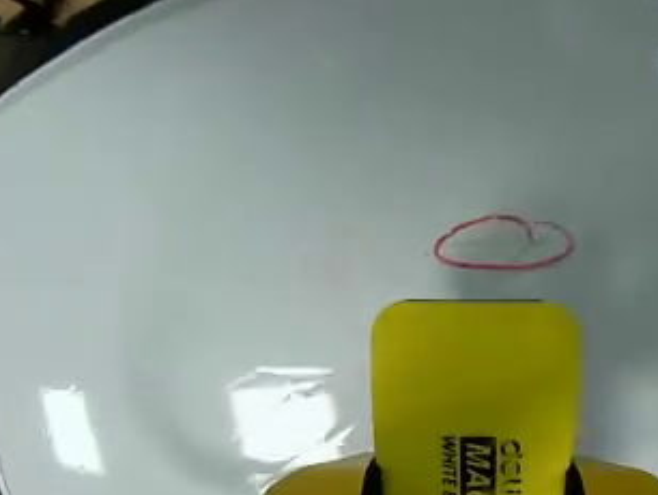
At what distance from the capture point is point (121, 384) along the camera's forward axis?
207 mm

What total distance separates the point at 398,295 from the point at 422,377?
74 mm

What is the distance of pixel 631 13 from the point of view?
0.141m

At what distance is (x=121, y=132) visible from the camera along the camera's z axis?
0.217 meters

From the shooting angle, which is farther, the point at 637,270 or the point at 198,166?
the point at 198,166

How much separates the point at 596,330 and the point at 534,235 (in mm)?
42

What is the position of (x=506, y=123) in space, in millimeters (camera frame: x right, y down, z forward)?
(64, -47, 156)

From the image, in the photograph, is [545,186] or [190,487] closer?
[545,186]

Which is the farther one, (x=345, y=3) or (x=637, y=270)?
(x=345, y=3)

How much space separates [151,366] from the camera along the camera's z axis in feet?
0.657

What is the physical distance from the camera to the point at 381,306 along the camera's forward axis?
16.7 cm

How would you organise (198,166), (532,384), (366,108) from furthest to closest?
(198,166)
(366,108)
(532,384)

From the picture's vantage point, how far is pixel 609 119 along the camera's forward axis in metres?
0.143

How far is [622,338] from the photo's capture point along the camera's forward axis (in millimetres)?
137

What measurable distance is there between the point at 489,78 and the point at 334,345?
119 millimetres

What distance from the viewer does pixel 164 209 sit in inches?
7.95

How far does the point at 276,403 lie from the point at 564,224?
0.436ft

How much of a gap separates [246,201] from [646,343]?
168mm

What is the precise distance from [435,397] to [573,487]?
0.037 metres

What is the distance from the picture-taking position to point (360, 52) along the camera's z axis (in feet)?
0.580

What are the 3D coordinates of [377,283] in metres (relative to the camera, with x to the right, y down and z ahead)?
(0.018, 0.013, 0.168)

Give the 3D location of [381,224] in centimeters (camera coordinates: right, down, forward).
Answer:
(2.0, -0.8, 16.9)

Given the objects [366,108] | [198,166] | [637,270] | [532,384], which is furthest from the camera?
[198,166]
